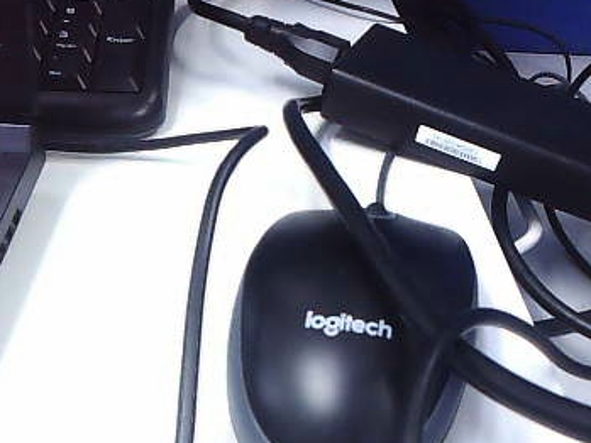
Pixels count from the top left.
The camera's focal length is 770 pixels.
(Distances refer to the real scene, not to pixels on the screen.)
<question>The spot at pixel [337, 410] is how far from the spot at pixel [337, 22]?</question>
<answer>Roughly 30.2 cm</answer>
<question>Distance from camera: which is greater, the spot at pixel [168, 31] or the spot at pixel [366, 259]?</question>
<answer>The spot at pixel [168, 31]</answer>
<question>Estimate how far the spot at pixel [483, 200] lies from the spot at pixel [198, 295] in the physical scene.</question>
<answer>Roughly 12.9 cm</answer>
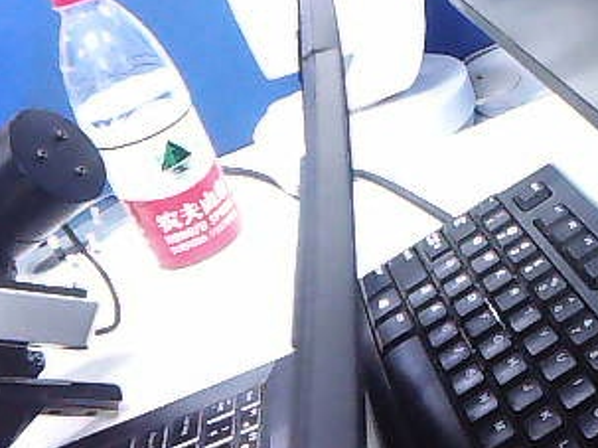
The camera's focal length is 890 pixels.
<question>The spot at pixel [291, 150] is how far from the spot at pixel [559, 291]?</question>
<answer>Roughly 39.1 cm</answer>
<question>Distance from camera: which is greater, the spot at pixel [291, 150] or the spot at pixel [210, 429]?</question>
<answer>The spot at pixel [291, 150]</answer>
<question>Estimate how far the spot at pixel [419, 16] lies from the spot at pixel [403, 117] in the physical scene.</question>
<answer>Roughly 9.3 cm</answer>
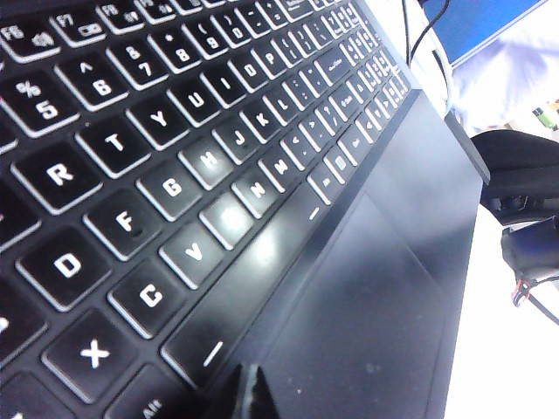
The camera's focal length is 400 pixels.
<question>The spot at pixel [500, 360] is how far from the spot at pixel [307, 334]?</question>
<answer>Roughly 30.2 cm</answer>
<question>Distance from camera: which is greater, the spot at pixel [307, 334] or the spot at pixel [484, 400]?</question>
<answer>The spot at pixel [484, 400]</answer>
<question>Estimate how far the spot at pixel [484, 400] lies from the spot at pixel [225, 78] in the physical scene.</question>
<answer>Roughly 30.5 cm</answer>
